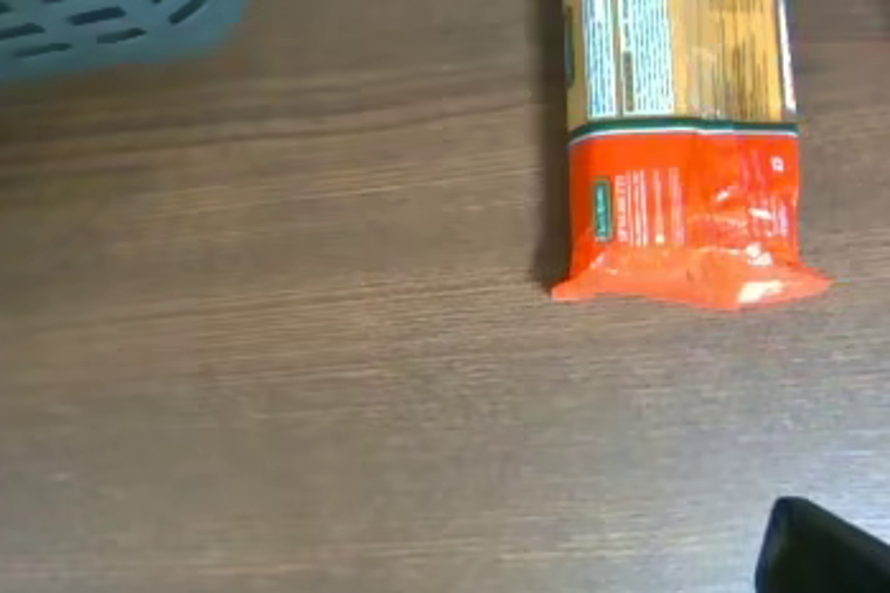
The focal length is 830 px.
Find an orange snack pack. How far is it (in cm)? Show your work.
Position in the image: (685, 164)
Edge pixels: (568, 44), (787, 44)
Apparent span = 787 - 568 = 219 px
Physical span ≈ 8.6 cm
Distance = focal length · physical span / apparent span = 830 · 8.6 / 219 = 32.6 cm
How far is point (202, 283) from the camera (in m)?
0.36
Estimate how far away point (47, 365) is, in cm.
36.3
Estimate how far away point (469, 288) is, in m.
0.34
